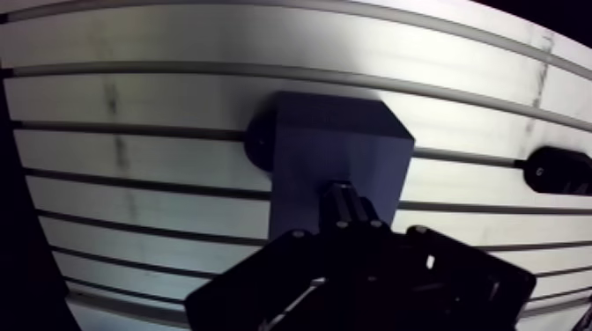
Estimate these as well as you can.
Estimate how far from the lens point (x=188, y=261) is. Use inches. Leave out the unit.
12.2
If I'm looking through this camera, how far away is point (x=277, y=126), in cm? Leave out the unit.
16.9
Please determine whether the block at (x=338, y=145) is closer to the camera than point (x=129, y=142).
Yes.
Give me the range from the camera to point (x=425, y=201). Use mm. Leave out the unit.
271
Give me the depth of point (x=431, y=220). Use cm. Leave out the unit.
28.3
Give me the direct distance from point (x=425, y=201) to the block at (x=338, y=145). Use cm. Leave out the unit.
14.2
